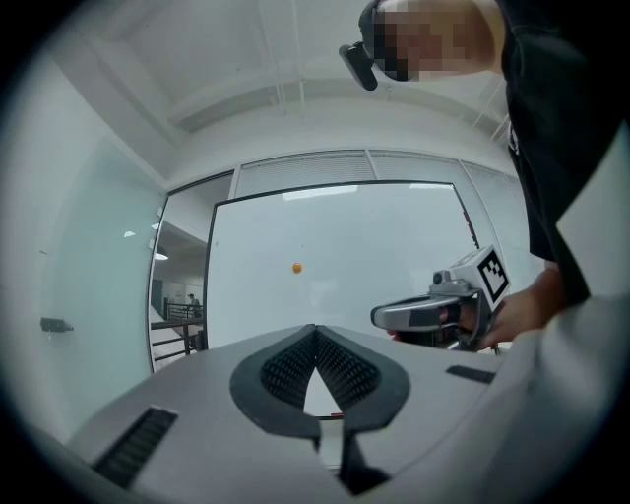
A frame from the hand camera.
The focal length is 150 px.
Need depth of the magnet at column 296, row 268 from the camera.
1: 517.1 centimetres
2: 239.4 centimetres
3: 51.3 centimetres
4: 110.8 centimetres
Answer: 3
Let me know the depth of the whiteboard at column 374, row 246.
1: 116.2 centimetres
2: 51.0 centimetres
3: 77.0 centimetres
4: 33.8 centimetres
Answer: 2
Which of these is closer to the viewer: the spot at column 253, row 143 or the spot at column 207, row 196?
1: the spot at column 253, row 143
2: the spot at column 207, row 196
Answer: 1
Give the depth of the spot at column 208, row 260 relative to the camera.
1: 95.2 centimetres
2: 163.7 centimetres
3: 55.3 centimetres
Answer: 3
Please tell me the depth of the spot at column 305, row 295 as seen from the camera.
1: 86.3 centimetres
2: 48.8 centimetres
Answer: 2
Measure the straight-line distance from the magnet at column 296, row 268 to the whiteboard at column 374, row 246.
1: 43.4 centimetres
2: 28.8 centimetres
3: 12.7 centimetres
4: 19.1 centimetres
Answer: 2
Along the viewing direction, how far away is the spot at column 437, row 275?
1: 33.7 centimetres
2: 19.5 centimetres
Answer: 2
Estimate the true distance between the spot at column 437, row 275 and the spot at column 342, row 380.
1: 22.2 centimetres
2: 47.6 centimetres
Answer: 1
